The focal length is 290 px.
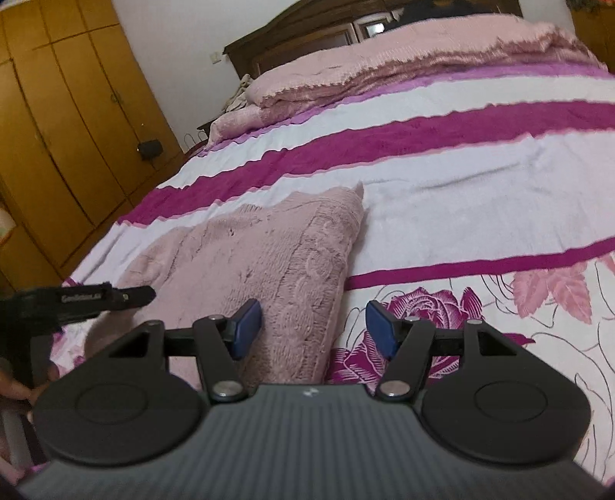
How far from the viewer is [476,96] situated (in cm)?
48.4

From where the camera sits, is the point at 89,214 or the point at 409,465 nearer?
the point at 409,465

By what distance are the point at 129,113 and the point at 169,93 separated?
0.423m

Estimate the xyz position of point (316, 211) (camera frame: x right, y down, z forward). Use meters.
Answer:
(0.004, -0.018, 0.198)

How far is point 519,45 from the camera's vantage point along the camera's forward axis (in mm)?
603

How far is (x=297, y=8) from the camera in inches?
57.85

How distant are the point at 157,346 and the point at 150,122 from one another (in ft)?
8.897

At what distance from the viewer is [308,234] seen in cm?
18.0

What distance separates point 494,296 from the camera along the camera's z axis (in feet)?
0.496

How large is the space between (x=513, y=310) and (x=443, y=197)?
138 millimetres

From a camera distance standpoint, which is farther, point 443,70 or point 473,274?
point 443,70

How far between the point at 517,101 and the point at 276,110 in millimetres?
783

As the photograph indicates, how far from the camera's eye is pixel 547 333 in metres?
0.115

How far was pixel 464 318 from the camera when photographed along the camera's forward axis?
0.151 meters

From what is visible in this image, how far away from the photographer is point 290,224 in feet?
0.630

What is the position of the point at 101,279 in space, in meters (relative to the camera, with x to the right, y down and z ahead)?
(-0.400, 0.079, 0.435)

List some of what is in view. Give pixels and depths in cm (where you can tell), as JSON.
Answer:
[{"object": "bedspread", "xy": [461, 200], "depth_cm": 23.3}, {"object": "yellow-brown wardrobe", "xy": [57, 115]}]

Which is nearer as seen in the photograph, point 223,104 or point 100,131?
point 100,131
